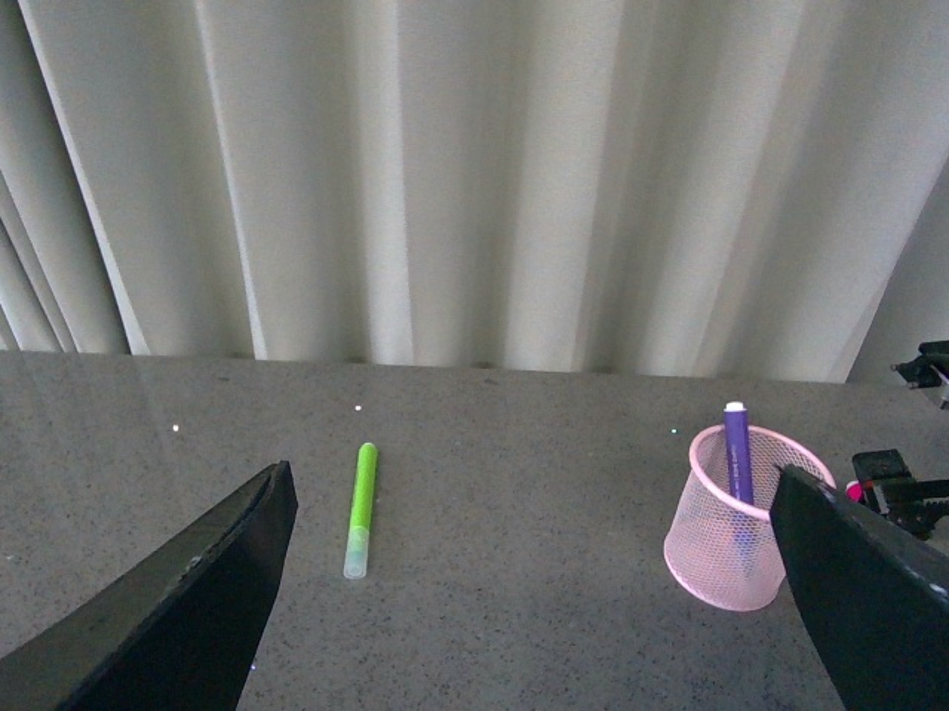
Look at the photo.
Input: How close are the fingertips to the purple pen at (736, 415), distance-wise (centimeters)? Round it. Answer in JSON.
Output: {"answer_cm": 34}
